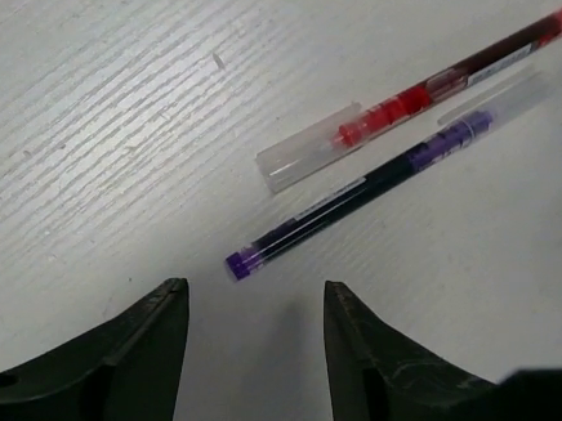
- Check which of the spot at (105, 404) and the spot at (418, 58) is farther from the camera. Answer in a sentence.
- The spot at (418, 58) is the more distant one.
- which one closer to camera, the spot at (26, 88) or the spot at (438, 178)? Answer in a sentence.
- That would be the spot at (26, 88).
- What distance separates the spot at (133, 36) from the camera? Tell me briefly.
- About 176 millimetres from the camera.
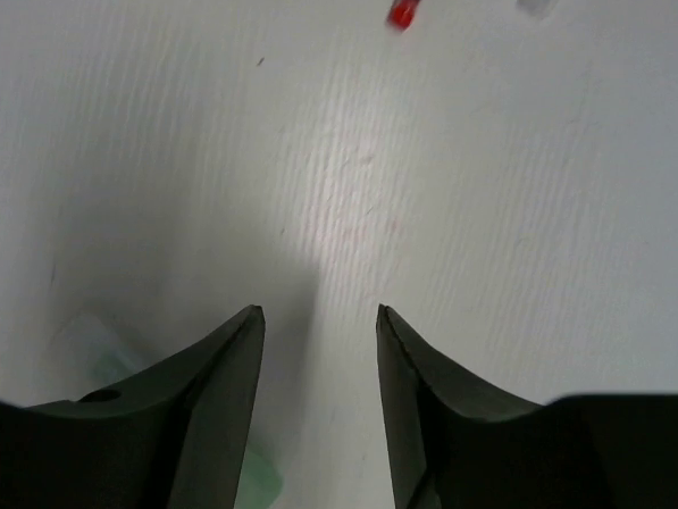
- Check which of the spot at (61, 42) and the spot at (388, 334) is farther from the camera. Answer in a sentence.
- The spot at (61, 42) is the more distant one.
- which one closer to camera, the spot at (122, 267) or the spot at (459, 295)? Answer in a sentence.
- That would be the spot at (122, 267).
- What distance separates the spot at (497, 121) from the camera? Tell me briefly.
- About 217 millimetres from the camera.
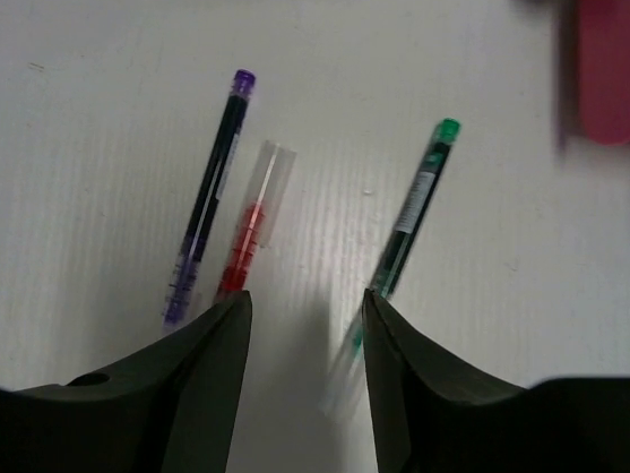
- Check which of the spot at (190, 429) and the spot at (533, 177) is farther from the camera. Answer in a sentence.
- The spot at (533, 177) is the more distant one.
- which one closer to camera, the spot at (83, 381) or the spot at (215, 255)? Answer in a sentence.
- That would be the spot at (83, 381).
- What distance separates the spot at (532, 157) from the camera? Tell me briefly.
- About 215 millimetres from the camera.
